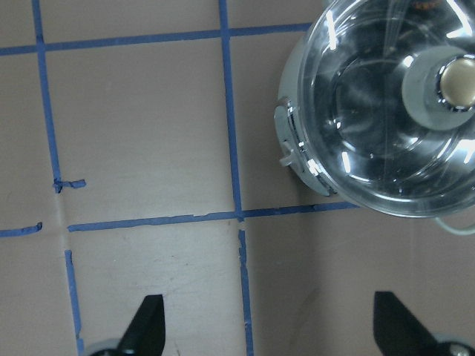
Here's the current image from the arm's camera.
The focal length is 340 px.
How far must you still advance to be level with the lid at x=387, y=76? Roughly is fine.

Approx. 25 cm.

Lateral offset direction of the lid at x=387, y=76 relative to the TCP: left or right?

Right.

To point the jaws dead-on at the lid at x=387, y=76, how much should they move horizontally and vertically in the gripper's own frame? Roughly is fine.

16 cm right and 15 cm up.

